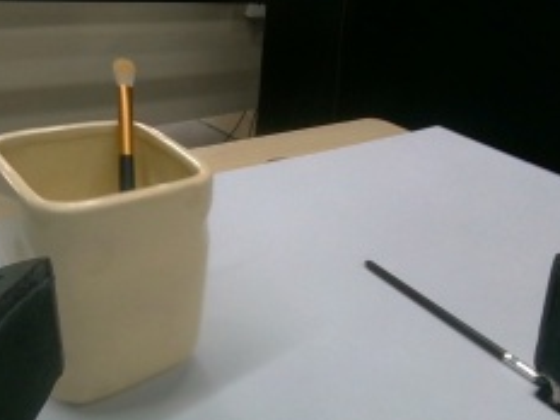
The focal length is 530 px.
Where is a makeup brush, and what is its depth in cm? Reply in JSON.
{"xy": [124, 66], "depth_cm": 26.3}
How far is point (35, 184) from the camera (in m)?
0.254
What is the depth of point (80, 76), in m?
1.477
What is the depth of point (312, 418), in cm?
25.9
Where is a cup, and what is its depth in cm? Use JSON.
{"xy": [119, 237], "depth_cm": 20.5}
